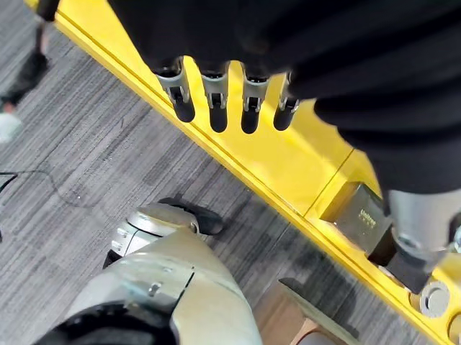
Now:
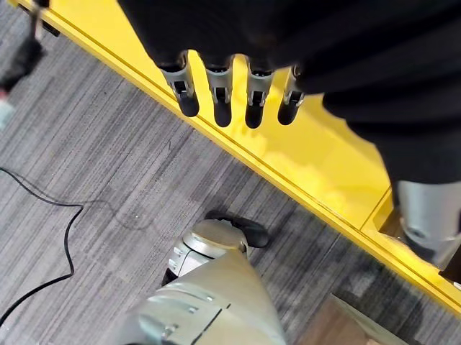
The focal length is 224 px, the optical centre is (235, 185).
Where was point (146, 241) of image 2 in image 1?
[88, 225]
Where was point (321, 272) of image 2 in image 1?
[270, 259]
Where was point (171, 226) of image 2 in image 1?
[119, 209]
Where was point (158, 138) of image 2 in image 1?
[109, 114]
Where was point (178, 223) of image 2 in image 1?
[127, 207]
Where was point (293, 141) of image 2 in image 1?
hidden
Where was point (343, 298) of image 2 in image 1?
[287, 284]
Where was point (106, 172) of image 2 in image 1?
[45, 145]
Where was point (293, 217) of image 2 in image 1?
[247, 206]
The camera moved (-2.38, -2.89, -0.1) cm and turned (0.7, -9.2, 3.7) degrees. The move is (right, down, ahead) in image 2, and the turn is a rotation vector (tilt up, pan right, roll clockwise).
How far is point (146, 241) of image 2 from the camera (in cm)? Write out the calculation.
Match in image 1: (88, 225)
Lens distortion: small
Without the rotation = (88, 225) rotated by (-0.7, 9.2, -3.7) degrees = (137, 232)
Parallax in x = 137 - 146 = -9 px, too small to triangulate
Depth: about 69.2 cm
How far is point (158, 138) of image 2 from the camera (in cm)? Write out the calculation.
Match in image 1: (109, 114)
Lens distortion: small
Without the rotation = (109, 114) rotated by (-0.7, 9.2, -3.7) degrees = (149, 129)
Parallax in x = 149 - 158 = -9 px, too small to triangulate
Depth: about 69.1 cm
